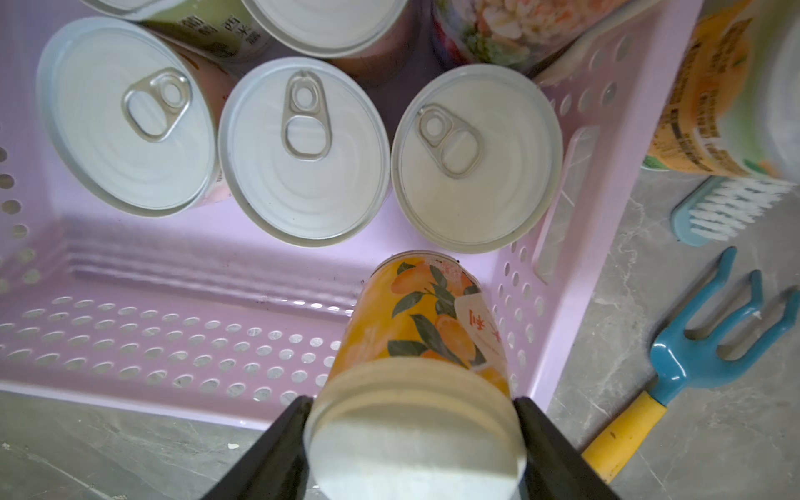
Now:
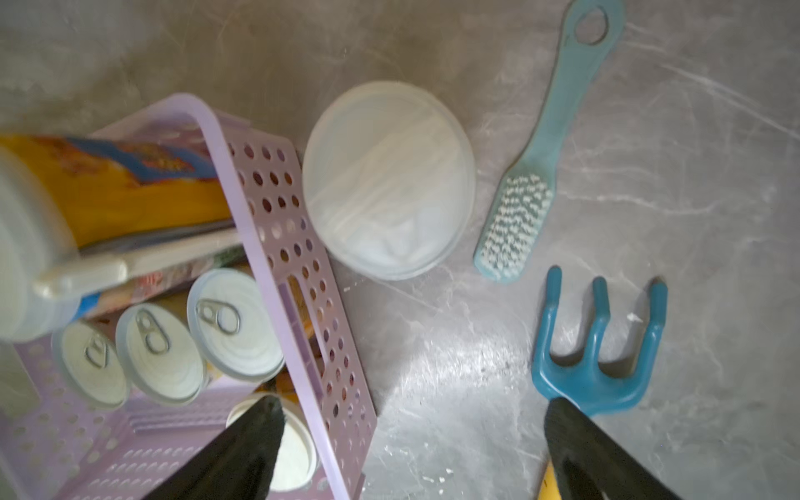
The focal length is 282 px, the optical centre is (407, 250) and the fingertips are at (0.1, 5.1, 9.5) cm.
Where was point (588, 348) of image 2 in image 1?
[719, 329]
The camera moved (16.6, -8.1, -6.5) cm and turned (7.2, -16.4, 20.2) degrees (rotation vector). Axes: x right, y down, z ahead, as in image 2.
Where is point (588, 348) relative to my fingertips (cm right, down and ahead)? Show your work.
Same point in image 1: (719, 329)
Lens distortion: small
Corrected for the turn = (719, 329) rotated by (-7.2, 16.4, -20.2) degrees = (1032, 222)
Disparity in x = 1032 − 588 = 444 px
Pixels from centre = 1032 − 407 = 625 px
Depth = (focal length × move right − pixels from centre × move ahead) / disparity = (282 × 16.6 − 625 × (-6.5)) / 444 = (4681.2 − (-4062.5)) / 444 = 8743.7 / 444 = 19.7 cm
Right of the camera ≈ 12.7 cm
Down from the camera ≈ 6.4 cm
From the fingertips = (right, down, depth) − fingertips = (12.7, 6.4, 19.7) − (0.1, 5.1, 9.5) = (12.6, 1.3, 10.2) cm
Between the fingers? no
